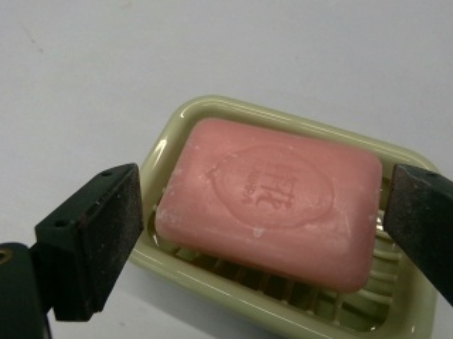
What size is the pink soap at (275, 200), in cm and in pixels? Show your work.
Real size ≈ 7.5 cm
Endpoints: (173, 174), (374, 226)
Size in pixels = √((374 - 173)² + (226 - 174)²) = 208 px
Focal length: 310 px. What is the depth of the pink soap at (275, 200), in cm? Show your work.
Depth = focal length · real size / size in pixels = 310 · 7.5 / 208 = 11.2 cm
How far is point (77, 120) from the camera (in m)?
0.190
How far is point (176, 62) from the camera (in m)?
0.205
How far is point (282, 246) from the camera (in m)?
0.104
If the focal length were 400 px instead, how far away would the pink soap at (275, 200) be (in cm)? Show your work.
Depth = focal length · real size / size in pixels = 400 · 7.5 / 208 = 14.4 cm
